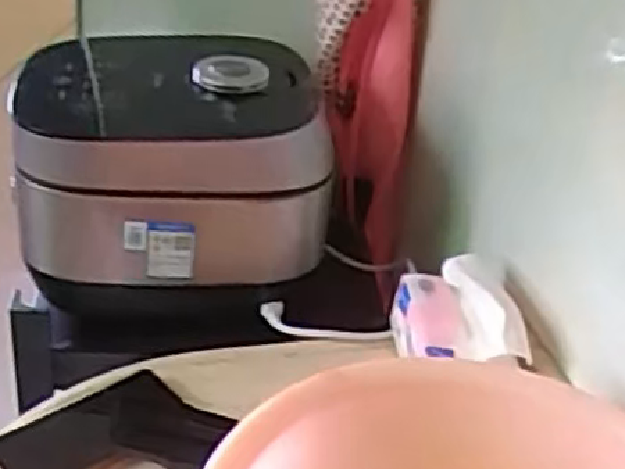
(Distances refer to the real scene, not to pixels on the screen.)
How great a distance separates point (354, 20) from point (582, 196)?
313mm

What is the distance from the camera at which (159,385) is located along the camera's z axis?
31.52 inches

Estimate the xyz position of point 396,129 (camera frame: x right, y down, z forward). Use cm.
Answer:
(10.5, -13.1, 115.0)

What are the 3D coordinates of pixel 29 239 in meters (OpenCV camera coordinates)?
(-0.271, 0.005, 0.889)

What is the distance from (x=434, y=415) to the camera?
69.9cm

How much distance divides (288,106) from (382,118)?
0.892 ft

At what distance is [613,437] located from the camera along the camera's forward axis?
673mm

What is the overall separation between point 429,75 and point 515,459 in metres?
0.54

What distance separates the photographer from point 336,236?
1.07m

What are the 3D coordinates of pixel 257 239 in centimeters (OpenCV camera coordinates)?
(-5.6, 0.5, 95.1)

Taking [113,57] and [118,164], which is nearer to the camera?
[118,164]

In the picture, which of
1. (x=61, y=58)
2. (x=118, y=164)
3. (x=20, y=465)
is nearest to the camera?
(x=20, y=465)

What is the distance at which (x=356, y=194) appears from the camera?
1167 mm

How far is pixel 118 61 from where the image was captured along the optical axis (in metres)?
1.00

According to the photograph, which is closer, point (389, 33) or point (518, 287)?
point (518, 287)

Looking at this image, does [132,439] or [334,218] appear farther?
[334,218]

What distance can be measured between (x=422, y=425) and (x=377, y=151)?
21.74 inches

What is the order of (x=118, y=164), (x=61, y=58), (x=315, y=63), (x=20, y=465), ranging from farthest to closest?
1. (x=315, y=63)
2. (x=61, y=58)
3. (x=118, y=164)
4. (x=20, y=465)

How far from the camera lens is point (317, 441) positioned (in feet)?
2.17

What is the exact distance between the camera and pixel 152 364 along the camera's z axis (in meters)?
0.84

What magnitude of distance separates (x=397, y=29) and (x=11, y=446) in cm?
60.7

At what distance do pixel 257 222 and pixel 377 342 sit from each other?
166 mm

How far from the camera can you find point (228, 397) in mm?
855
